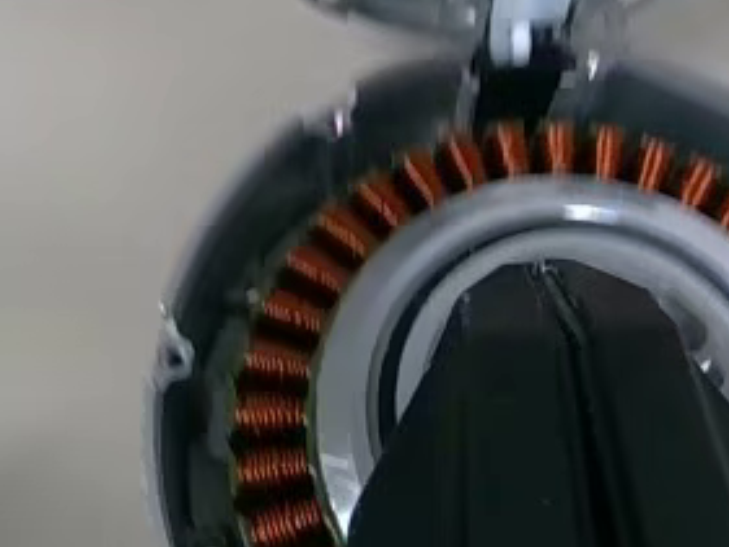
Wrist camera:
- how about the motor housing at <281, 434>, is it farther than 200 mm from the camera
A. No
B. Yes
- A
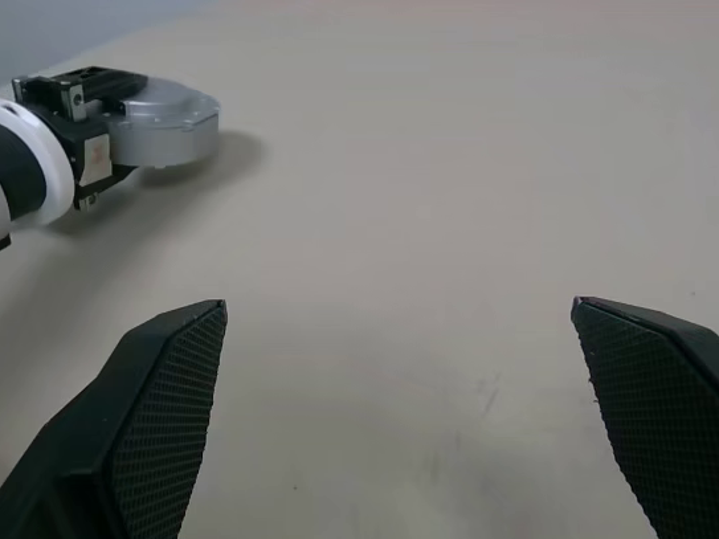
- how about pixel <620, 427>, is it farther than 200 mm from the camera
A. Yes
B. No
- B
